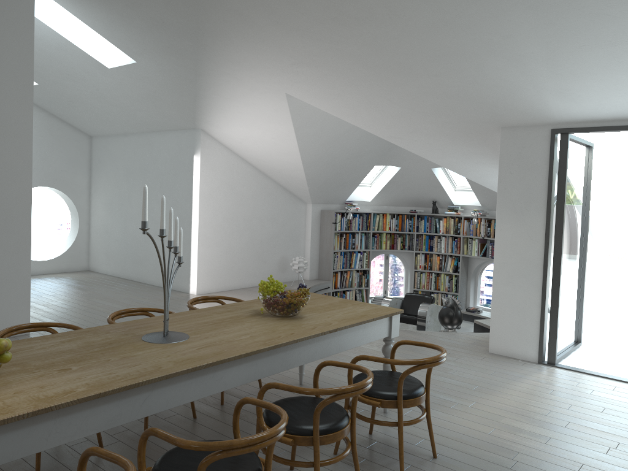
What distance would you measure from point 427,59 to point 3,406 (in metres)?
4.38

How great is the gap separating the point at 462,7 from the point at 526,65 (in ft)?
2.87

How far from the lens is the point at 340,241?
10698 millimetres

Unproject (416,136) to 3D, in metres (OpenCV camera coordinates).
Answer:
(1.24, -1.01, 6.61)

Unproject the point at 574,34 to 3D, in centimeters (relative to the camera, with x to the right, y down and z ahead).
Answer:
(203, -145, 425)

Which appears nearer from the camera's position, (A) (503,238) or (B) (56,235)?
(A) (503,238)

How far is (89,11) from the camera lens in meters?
6.11

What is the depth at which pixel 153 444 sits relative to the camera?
3.51m

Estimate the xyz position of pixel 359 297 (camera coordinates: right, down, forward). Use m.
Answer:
(0.93, 1.59, 11.01)

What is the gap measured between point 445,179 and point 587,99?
5648mm

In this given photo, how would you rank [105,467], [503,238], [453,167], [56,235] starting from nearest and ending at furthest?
[105,467] < [503,238] < [453,167] < [56,235]

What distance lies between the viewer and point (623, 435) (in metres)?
3.92

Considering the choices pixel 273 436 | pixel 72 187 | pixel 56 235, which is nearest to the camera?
pixel 273 436

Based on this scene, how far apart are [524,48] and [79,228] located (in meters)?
8.82

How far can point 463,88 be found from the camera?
5366mm

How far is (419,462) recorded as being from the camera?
11.1 feet

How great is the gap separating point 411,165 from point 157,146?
15.0ft

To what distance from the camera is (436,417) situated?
13.5 feet

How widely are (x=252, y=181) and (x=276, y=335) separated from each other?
20.8 feet

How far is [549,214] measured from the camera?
217 inches

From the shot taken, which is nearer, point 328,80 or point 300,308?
point 300,308

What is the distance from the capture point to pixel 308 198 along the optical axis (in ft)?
33.4

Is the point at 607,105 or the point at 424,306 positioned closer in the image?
the point at 607,105
